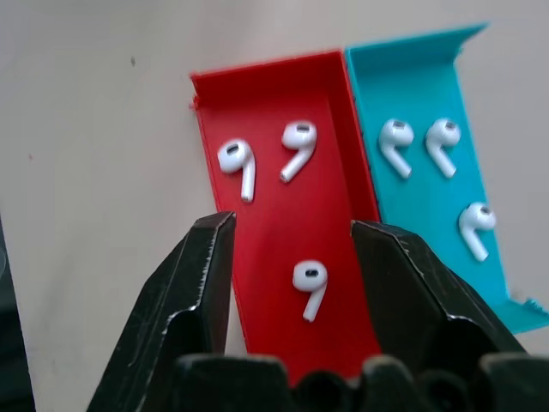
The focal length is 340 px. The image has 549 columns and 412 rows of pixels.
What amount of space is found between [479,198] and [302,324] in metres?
0.116

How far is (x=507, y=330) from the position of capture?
60 mm

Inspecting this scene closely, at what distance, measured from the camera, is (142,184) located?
16.8 cm

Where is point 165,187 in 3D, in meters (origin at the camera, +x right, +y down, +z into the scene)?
(-0.053, -0.009, 0.169)

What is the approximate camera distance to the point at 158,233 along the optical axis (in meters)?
0.167

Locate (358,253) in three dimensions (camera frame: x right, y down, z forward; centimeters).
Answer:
(2.6, 1.4, 9.8)

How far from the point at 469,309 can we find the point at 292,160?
0.122 m

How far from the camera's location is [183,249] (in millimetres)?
72

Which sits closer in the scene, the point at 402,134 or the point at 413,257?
the point at 413,257

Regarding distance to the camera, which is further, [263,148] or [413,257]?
[263,148]

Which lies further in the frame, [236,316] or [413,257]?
[236,316]

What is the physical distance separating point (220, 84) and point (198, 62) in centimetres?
2.6

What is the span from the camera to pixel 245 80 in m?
0.161

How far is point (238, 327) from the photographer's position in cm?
16.6

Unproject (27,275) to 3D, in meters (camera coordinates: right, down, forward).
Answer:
(-0.117, 0.034, 0.161)

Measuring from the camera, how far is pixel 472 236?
0.575 feet

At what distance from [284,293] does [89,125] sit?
12.9 cm

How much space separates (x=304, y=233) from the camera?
0.173m

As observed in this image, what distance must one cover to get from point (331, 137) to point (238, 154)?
5.1cm

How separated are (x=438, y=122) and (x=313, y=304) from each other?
0.375 ft

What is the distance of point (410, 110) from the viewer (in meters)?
0.180
